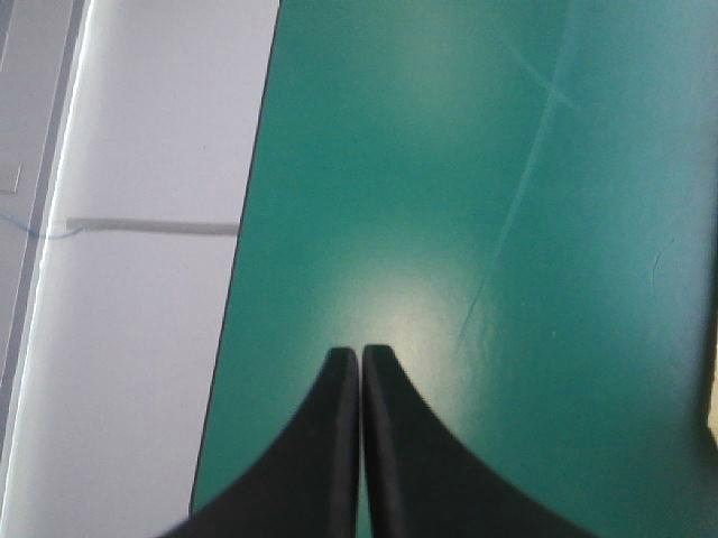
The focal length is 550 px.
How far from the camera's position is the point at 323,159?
0.35 metres

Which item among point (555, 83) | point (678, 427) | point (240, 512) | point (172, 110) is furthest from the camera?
point (172, 110)

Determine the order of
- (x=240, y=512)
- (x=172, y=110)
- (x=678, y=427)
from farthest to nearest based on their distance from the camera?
1. (x=172, y=110)
2. (x=678, y=427)
3. (x=240, y=512)

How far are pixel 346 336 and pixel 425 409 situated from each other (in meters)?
0.23

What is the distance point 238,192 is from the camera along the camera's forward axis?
38.4 centimetres

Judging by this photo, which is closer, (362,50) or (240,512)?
(240,512)

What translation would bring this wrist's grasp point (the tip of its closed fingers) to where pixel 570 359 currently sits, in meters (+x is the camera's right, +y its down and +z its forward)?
(0.101, 0.025, 0.146)

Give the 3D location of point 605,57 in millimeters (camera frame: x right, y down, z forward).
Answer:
(128, -94, 286)

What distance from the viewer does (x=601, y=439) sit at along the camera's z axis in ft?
0.83

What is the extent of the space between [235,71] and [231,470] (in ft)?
0.89

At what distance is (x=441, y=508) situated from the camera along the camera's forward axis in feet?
0.21

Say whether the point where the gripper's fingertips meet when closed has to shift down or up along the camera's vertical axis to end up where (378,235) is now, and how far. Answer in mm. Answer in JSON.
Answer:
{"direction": "up", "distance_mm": 35}

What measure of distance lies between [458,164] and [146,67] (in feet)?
0.92

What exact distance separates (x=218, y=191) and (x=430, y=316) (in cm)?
18.2

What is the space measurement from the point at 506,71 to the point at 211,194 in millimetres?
213

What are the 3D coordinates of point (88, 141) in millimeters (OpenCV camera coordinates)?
(-219, -82, 461)

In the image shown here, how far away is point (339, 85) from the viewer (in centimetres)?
35.5

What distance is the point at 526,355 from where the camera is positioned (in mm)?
275

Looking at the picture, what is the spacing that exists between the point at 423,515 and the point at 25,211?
507 millimetres

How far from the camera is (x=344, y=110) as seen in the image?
0.35 metres

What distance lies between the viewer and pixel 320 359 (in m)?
0.33

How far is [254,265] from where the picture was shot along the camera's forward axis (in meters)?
0.36

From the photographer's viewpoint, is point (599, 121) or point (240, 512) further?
point (599, 121)

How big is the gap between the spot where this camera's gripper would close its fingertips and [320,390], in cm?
2.6

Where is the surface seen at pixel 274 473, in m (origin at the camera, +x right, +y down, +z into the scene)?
(-0.010, 0.030, 0.072)

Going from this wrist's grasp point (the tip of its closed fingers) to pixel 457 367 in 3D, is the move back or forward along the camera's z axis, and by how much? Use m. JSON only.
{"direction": "forward", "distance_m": 0.169}
